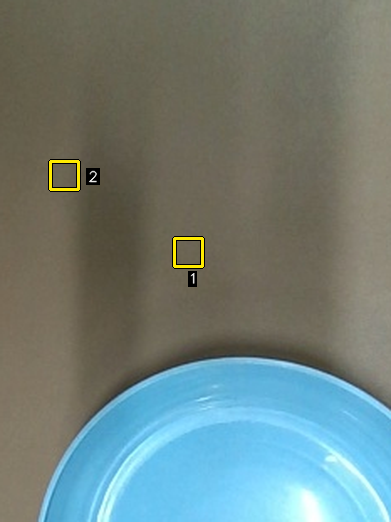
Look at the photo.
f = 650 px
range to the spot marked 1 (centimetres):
32
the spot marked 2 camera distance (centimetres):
34
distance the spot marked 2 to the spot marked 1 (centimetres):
8
